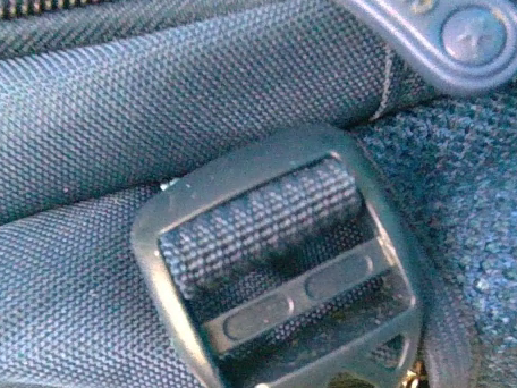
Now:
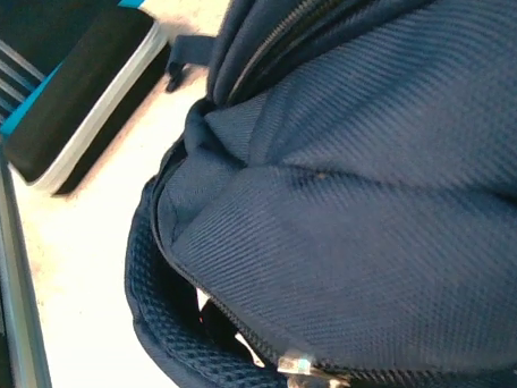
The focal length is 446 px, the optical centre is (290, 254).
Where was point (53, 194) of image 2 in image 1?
out of view
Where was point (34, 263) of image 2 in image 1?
out of view
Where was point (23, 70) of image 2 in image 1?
out of view
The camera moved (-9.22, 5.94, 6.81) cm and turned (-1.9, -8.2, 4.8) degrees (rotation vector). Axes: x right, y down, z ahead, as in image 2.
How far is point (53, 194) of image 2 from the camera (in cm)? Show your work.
In image 1: out of view, so can't triangulate
Depth ≈ 37.7 cm
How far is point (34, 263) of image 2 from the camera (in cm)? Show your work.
In image 1: out of view, so can't triangulate
Depth ≈ 35.6 cm
